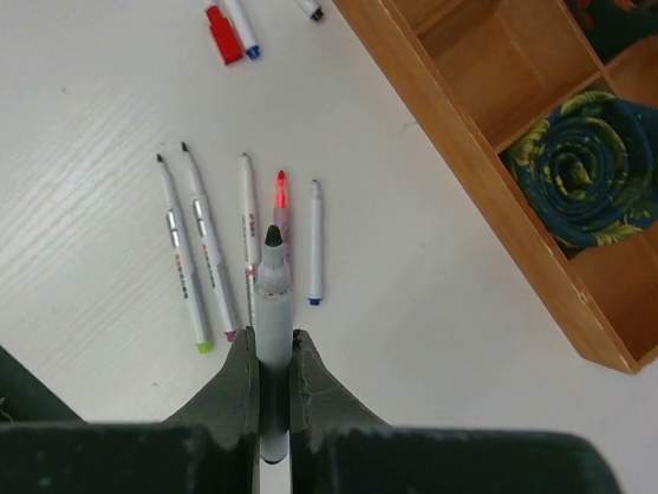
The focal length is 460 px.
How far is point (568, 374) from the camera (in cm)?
34.3
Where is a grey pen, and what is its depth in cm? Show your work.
Position in the image: (274, 319)
Opposite edges: (273, 226), (273, 462)
Apparent size = 462 - 226 = 236 px
Real size: about 5.2 cm
Depth = focal length * real size / apparent size = 460 * 5.2 / 236 = 10.1 cm
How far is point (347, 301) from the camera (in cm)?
32.2
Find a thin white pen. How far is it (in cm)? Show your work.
Position in the image: (177, 231)
Opposite edges: (160, 154), (205, 353)
Apparent size = sqrt((205 - 160)^2 + (353 - 154)^2) = 204 px
Real size: about 13.3 cm
Depth = focal length * real size / apparent size = 460 * 13.3 / 204 = 30.0 cm
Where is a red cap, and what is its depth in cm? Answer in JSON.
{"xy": [221, 28], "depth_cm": 28.8}
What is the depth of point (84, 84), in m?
0.29
